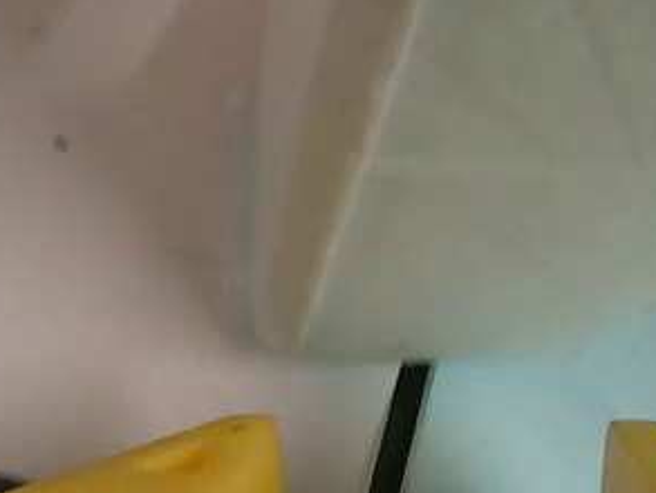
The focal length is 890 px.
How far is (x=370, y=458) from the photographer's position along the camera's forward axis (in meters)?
0.12

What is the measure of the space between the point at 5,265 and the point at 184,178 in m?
0.03

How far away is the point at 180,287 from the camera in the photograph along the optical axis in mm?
124

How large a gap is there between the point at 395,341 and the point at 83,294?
4.1 centimetres

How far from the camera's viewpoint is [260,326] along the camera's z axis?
12.4 cm

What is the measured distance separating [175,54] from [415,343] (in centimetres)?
5.8

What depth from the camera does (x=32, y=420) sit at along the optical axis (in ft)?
0.38

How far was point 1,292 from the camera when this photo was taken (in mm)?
119

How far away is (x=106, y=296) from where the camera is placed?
12.2 cm

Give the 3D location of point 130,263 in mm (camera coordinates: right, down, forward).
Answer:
(-26, 2, 124)

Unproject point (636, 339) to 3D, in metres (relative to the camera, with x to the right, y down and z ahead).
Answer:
(0.047, 0.014, 0.134)

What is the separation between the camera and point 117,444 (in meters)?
0.12

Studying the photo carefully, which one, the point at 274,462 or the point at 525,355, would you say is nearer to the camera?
the point at 274,462

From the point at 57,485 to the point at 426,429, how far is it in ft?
0.18

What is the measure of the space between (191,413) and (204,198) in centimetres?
3.0

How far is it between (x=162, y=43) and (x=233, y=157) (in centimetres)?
2.2

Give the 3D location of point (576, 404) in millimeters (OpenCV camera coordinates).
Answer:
(36, 23, 128)

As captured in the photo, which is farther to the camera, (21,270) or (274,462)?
(21,270)

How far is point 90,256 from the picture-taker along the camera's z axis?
123 millimetres

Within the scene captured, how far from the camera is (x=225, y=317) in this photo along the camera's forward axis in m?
0.12
